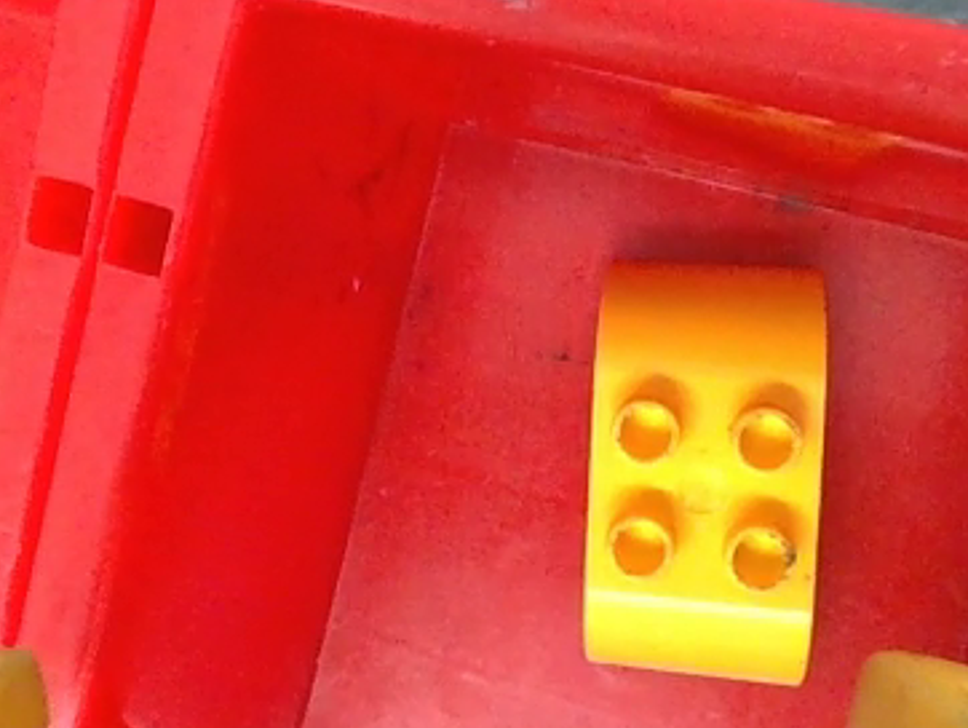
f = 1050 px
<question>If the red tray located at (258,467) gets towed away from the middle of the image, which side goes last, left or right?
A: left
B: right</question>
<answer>B</answer>
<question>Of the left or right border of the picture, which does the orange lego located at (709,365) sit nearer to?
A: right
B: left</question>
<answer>A</answer>
